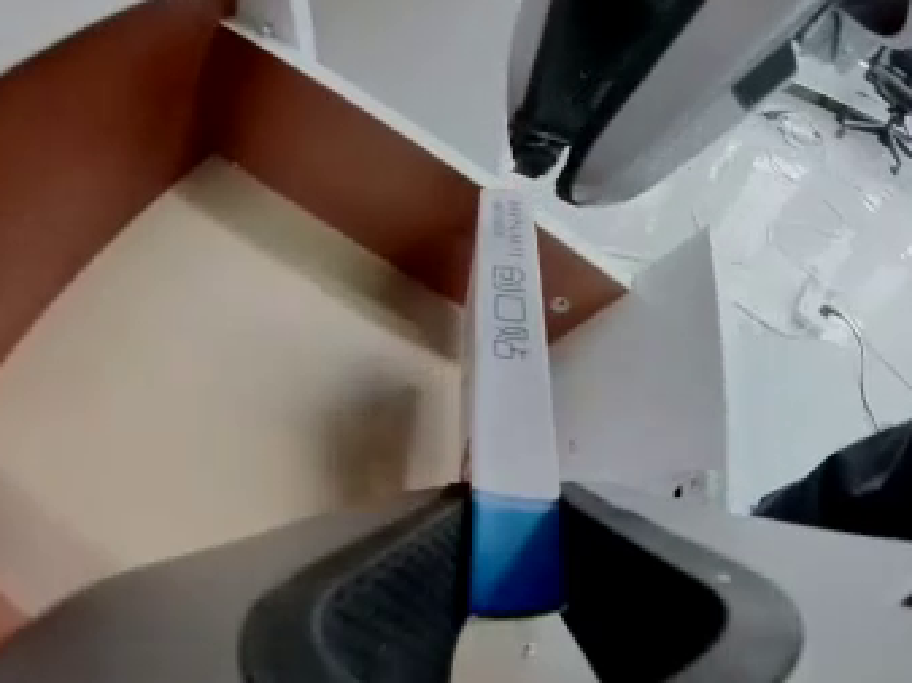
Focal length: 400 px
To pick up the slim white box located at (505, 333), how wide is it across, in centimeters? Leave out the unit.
2.2

